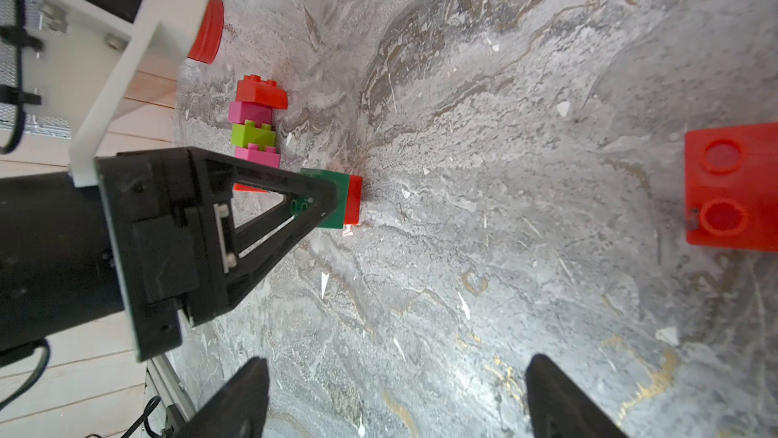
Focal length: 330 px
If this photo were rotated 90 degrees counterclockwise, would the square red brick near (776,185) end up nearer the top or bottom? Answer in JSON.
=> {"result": "top"}
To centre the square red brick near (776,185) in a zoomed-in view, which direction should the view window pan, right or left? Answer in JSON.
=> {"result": "right"}
